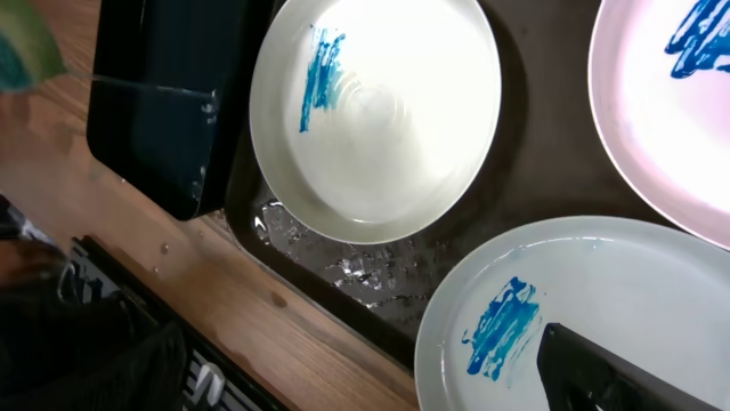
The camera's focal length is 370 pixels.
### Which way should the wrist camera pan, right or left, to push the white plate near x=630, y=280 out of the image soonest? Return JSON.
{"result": "left"}

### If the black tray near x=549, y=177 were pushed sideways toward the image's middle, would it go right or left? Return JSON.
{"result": "left"}

